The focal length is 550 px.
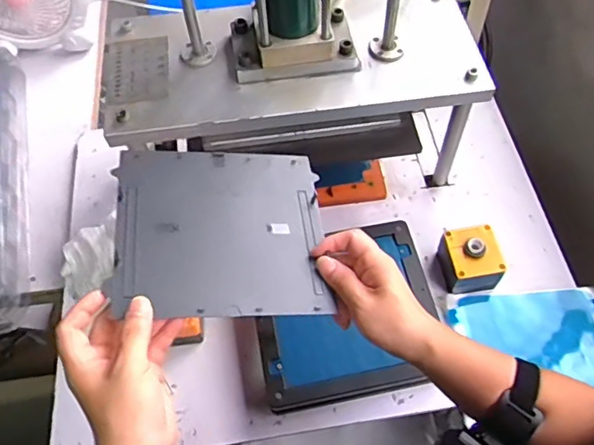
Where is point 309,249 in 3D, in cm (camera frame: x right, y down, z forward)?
(1.2, 2.6, 51.0)

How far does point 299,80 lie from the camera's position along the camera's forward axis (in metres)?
0.703

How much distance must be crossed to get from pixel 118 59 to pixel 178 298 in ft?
1.377

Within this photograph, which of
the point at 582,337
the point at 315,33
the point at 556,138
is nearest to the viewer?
the point at 315,33

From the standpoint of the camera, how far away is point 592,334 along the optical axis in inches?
29.73

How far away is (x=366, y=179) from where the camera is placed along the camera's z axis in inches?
33.71

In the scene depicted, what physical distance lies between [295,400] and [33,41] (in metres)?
0.848

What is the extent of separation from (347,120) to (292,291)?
335mm

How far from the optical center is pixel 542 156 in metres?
1.024

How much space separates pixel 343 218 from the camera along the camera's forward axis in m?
0.856

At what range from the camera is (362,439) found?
1044mm

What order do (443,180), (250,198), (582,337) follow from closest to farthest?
(250,198)
(582,337)
(443,180)

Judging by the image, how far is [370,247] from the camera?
479 millimetres

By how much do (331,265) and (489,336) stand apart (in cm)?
36.9

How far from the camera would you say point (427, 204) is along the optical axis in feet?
2.878

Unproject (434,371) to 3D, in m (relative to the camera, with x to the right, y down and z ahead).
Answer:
(0.118, 0.128, 0.464)

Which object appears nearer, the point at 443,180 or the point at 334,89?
the point at 334,89

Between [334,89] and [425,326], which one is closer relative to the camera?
[425,326]

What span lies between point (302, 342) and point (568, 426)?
331 millimetres

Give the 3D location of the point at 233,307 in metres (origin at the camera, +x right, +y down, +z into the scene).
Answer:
(-0.053, 0.072, 0.460)

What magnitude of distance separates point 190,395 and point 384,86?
0.475m

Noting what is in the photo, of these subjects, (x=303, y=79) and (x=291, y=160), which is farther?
(x=303, y=79)

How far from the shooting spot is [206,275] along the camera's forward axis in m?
0.474
